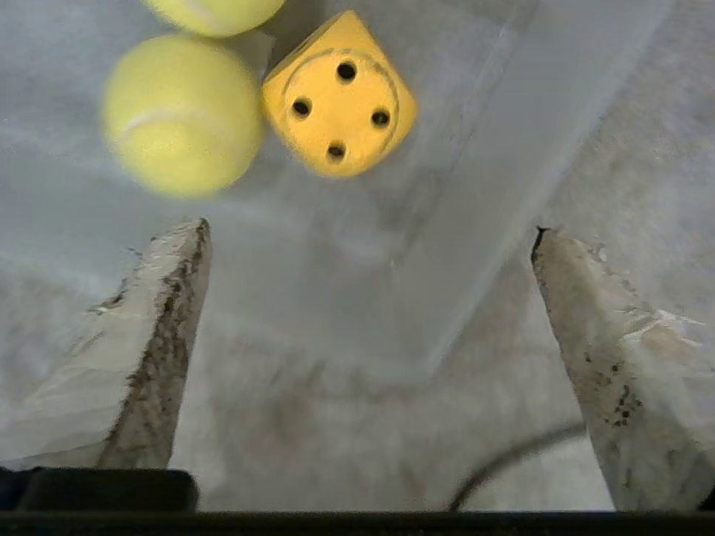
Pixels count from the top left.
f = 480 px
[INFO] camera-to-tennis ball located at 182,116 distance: 18.7 centimetres.
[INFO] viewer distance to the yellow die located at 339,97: 18.9 centimetres.
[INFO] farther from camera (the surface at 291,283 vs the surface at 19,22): The surface at 291,283.
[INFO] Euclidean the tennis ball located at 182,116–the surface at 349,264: 13.4 centimetres.
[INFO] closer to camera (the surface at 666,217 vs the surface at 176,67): The surface at 176,67.
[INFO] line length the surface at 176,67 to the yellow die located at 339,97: 6.4 centimetres.
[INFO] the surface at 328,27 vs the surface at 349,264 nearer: The surface at 328,27.
